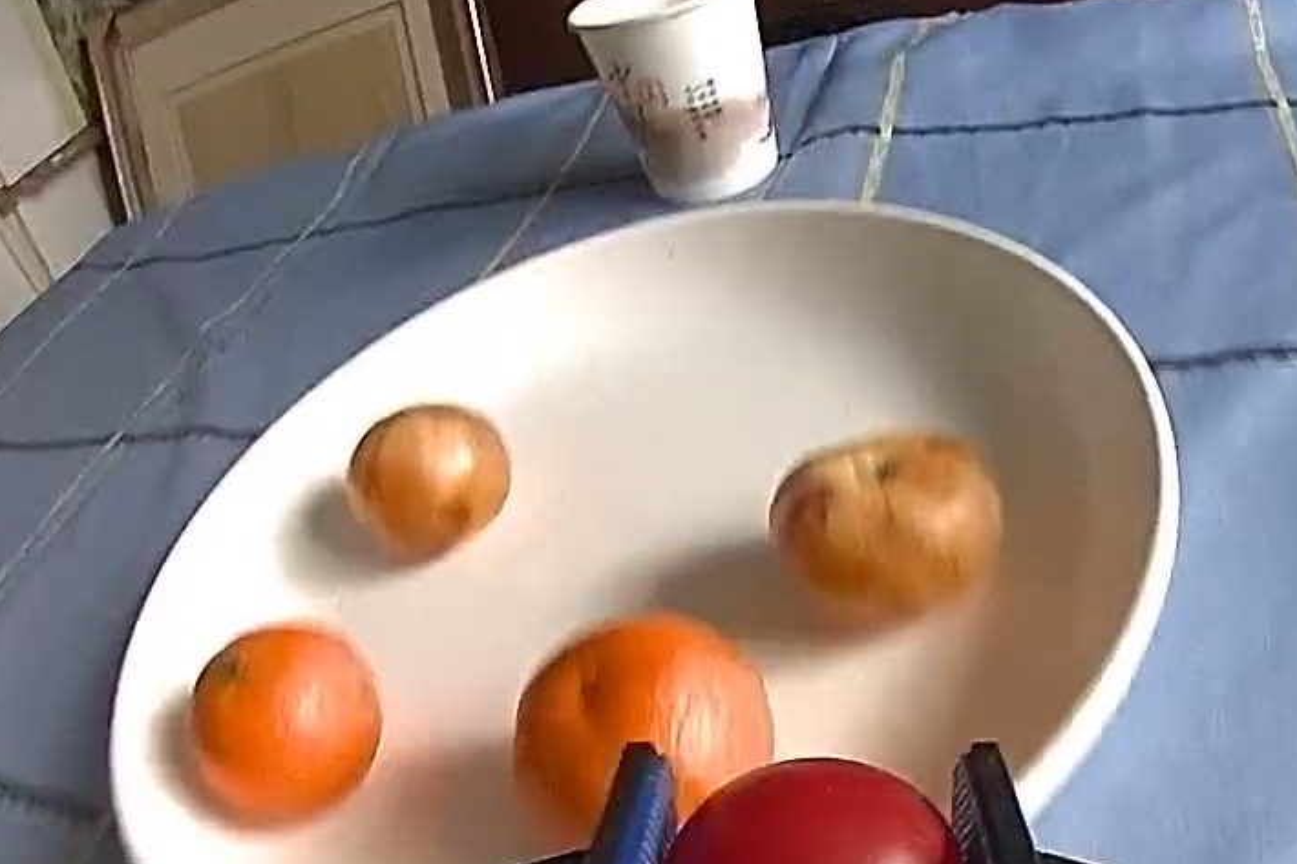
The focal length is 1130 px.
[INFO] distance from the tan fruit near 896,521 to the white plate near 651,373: 0.14 meters
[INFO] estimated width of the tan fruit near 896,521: 0.04 meters
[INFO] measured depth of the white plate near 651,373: 0.33 meters
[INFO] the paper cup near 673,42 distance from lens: 0.38 meters
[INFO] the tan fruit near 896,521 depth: 0.22 meters
